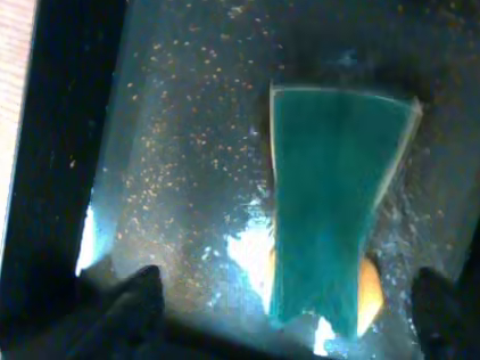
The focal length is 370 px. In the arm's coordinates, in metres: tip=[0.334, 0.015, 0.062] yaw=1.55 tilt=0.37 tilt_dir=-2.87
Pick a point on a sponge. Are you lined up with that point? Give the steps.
Sponge: at (336, 188)
Going straight down, the gripper lands at: (302, 216)
Gap right in the picture: about 0.014 m
Gap up in the picture: about 0.019 m
Picture right, in the arm's axes = (cos(yaw), sin(yaw)) = (cos(1.55), sin(1.55)) = (0.021, 1.000)
Picture up, in the arm's axes = (-sin(yaw), cos(yaw)) = (-1.000, 0.021)
Move = gap right * picture right + gap up * picture up = 0.014 * (0.021, 1.000) + 0.019 * (-1.000, 0.021) = (-0.019, 0.014) m
Target = tip + move = (0.334, 0.015) + (-0.019, 0.014) = (0.315, 0.029) m
Length of the move = sqrt((-0.019)^2 + 0.014^2) = 0.024 m
Lined up (within 0.02 m)? 0.024 >= 0.02, so no
